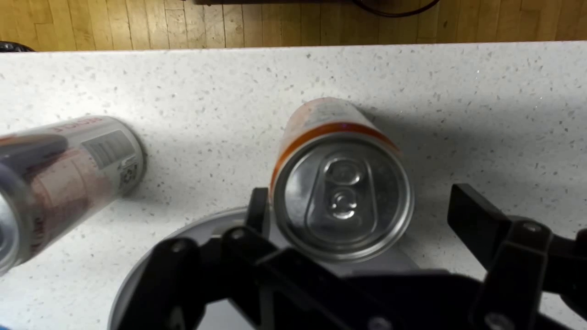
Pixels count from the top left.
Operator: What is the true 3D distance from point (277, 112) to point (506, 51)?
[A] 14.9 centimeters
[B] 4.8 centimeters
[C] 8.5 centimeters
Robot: [A] 14.9 centimeters
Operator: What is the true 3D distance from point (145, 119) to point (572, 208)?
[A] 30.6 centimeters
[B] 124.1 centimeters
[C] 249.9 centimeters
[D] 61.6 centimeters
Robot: [A] 30.6 centimeters
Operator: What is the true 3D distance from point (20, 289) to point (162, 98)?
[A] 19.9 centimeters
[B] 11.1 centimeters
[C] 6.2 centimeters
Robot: [A] 19.9 centimeters
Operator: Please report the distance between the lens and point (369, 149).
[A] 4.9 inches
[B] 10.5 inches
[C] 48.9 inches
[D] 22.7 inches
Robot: [A] 4.9 inches
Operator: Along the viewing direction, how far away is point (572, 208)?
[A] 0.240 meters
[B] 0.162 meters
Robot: [A] 0.240 meters
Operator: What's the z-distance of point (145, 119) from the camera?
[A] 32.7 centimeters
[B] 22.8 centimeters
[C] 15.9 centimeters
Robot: [B] 22.8 centimeters
